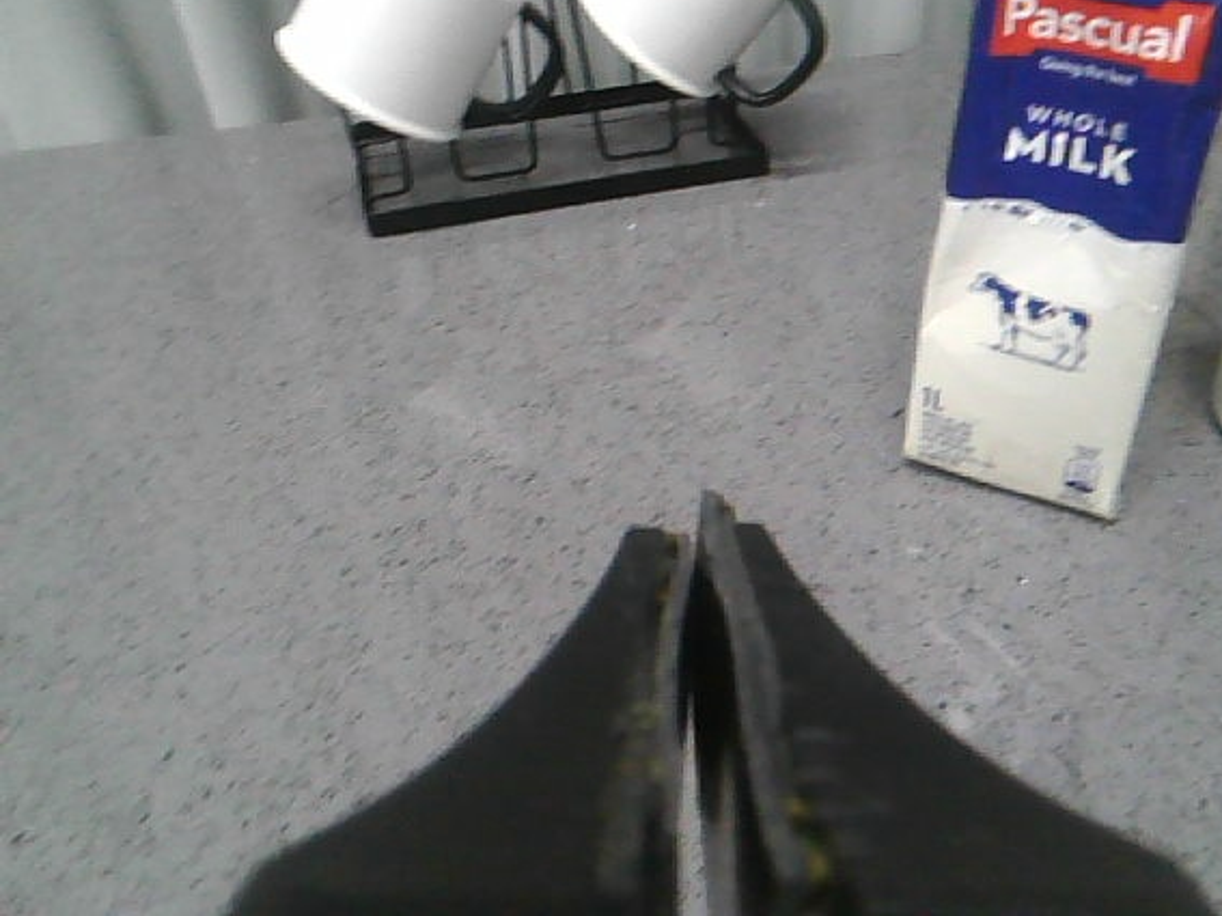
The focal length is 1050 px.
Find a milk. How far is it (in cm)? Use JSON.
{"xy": [1065, 207], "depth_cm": 30.9}
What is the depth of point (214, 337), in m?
0.488
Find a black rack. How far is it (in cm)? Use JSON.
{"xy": [552, 151], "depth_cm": 62.8}
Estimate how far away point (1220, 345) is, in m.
0.441
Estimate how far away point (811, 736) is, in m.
0.074
